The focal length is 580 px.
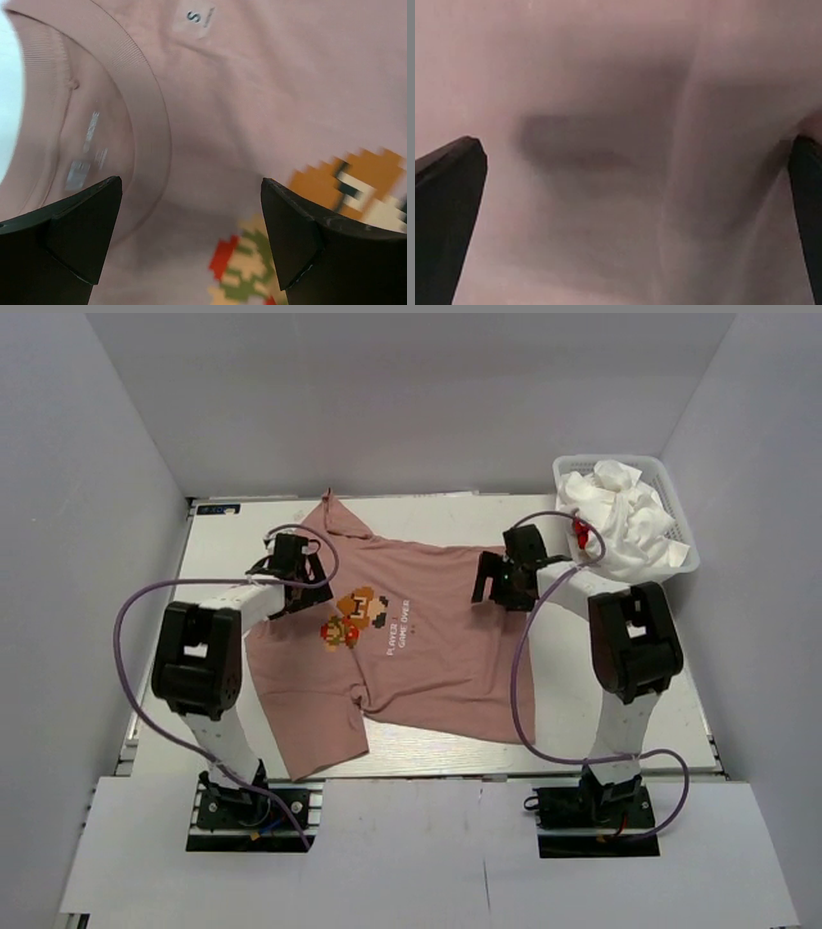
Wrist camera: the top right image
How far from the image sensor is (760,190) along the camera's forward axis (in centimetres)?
15.1

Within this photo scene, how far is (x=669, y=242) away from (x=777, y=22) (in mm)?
70

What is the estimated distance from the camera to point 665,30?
0.463ft

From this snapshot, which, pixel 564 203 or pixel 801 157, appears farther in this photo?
pixel 564 203

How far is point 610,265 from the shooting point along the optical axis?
0.182 meters

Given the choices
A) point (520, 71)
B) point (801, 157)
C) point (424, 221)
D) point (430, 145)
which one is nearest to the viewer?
point (424, 221)

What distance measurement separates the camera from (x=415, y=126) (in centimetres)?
18.2

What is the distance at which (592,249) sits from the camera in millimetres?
181

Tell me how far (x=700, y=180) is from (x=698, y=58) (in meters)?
0.033

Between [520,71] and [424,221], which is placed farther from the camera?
[520,71]

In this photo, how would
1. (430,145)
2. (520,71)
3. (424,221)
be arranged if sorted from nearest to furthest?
(424,221)
(520,71)
(430,145)

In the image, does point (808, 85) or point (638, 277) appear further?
point (638, 277)

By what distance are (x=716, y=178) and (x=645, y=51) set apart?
0.125 feet

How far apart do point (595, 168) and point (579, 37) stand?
3.9 cm

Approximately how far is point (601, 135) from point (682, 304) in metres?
0.058

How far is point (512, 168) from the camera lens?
17.7cm

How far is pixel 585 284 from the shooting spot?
0.189 m

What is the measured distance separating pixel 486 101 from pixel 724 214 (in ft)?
0.245

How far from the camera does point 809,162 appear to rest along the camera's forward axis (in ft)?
0.434

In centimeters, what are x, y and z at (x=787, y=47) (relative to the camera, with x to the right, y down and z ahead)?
(3.9, -2.4, 12.9)

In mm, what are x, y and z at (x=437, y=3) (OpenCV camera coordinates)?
(-50, -41, 160)

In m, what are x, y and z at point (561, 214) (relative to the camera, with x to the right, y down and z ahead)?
(-0.017, 0.018, 0.179)

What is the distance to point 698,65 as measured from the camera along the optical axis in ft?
0.461
